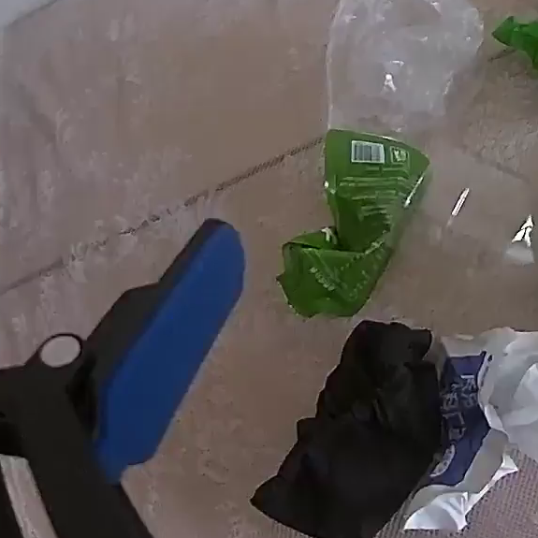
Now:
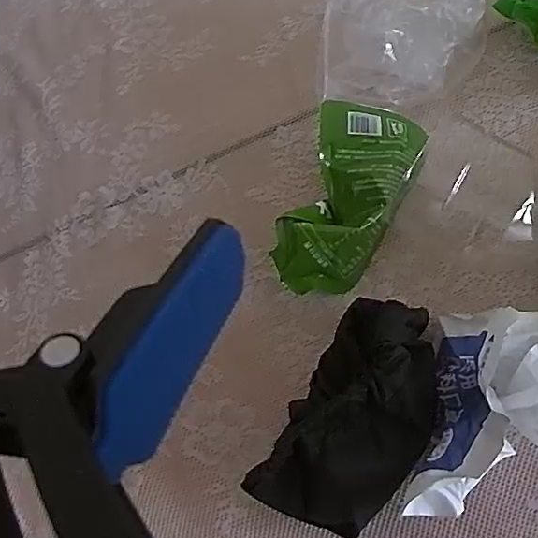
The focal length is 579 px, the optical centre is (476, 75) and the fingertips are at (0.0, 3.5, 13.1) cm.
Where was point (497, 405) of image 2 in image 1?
[496, 423]
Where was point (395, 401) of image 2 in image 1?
[399, 420]
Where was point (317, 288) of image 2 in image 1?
[324, 311]
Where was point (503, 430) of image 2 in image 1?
[503, 447]
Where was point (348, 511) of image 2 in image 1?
[356, 526]
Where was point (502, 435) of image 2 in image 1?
[503, 452]
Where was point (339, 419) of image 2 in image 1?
[345, 437]
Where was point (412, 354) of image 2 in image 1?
[414, 374]
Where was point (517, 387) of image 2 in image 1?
[517, 405]
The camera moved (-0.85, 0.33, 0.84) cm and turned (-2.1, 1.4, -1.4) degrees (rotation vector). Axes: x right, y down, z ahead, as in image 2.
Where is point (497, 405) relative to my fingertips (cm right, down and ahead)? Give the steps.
In image 1: (496, 423)
Lens distortion: noticeable, but triangulation still works here
Corrected for the turn = (496, 423) rotated by (2.1, -1.4, 1.4) degrees = (474, 395)
Parallax in x = 474 - 497 = -23 px
Pixels from centre = 474 - 476 = -2 px
Depth = (focal length * move right - pixels from centre * move ahead) / parallax = (579 * (-0.85) - (-2) * 0.84) / (-23) = (-492.15 - (-1.68)) / (-23) = -490.47 / (-23) = 21.3 cm
Right of the camera: about 0.9 cm
Down from the camera: about 13.8 cm
From the fingertips = (right, down, depth) - fingertips = (0.9, 13.8, 21.3) - (0.0, 3.5, 13.1) = (0.9, 10.3, 8.2) cm
Would the fingertips close on that exact spot? no
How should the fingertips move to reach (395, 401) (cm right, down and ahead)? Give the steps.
In image 1: (399, 420)
Lens distortion: too large to triangulate
Estimated depth: about 20.7 cm
Right of the camera: about -3.3 cm
Down from the camera: about 13.3 cm
From the fingertips = (right, down, depth) - fingertips = (-3.3, 13.3, 20.7) - (0.0, 3.5, 13.1) = (-3.3, 9.8, 7.6) cm
Would the fingertips close on that exact spot? no
